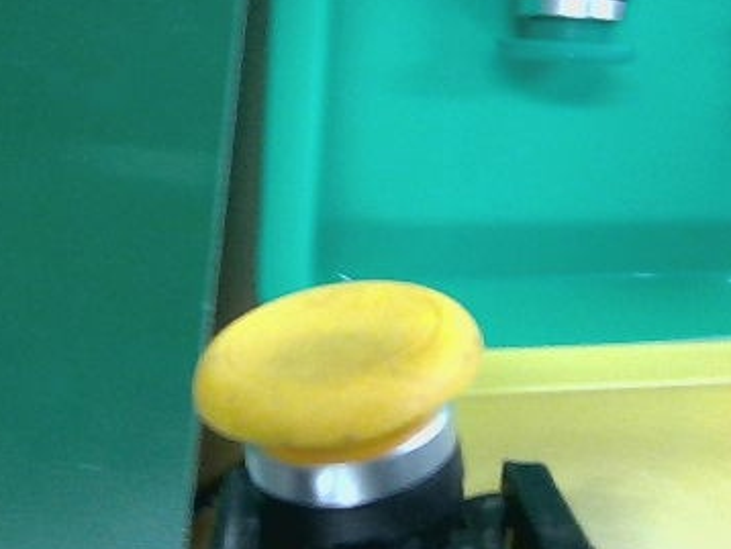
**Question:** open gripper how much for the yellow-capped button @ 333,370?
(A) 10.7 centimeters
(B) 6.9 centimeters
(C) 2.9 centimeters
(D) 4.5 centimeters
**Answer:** (D) 4.5 centimeters

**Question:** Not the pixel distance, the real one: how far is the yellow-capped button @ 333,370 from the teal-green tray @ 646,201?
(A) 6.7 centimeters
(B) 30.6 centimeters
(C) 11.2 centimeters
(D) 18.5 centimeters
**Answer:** (D) 18.5 centimeters

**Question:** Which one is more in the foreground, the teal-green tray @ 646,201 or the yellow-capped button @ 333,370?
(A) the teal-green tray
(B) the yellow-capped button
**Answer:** (B) the yellow-capped button

